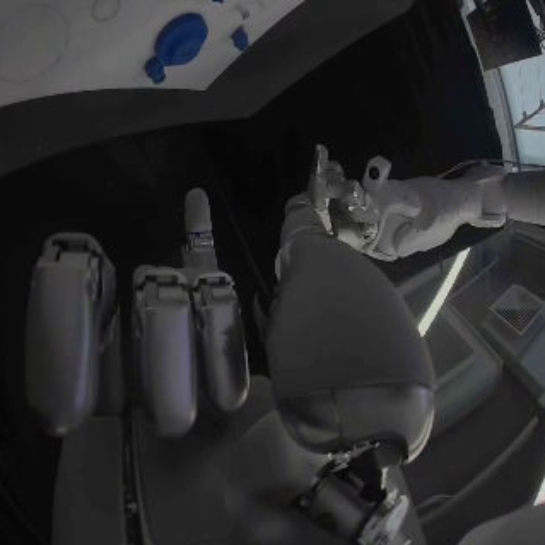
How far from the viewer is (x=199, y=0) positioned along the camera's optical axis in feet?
0.49

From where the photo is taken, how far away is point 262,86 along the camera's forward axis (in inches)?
20.40

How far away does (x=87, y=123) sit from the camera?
0.20 metres

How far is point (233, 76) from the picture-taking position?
36.6 centimetres

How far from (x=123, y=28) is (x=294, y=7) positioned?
0.835 feet

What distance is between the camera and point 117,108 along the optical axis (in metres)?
0.22

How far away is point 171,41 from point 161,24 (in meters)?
0.02

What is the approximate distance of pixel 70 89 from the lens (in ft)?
0.44

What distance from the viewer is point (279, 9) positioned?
0.23 metres

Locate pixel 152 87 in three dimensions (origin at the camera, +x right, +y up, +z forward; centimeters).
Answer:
(-16.0, 20.0, 24.0)

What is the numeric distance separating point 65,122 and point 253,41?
29.2 centimetres

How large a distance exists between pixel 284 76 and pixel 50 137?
1.863 ft

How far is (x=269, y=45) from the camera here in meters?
0.33

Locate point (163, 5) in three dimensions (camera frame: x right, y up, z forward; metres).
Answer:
(-0.094, 0.190, 0.131)

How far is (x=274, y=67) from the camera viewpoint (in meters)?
0.44

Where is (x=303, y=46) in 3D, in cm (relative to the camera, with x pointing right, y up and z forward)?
(7.9, 40.0, 41.0)

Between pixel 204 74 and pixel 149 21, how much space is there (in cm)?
17.1
